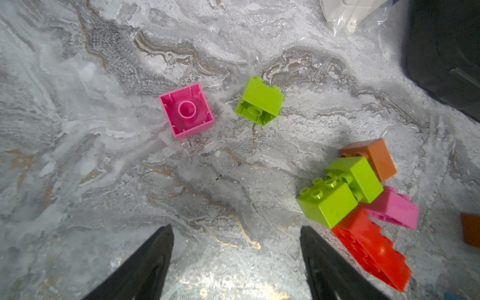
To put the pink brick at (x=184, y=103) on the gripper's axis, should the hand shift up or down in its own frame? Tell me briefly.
Move up.
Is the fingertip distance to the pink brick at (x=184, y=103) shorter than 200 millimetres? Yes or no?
yes
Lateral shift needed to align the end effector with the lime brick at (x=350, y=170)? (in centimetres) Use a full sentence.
The TCP must translate sideways to align with the lime brick at (x=350, y=170), by 9.4 centimetres right.
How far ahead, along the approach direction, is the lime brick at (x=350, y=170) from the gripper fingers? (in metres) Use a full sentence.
The axial distance from the jaws to the lime brick at (x=350, y=170) is 0.051 metres.
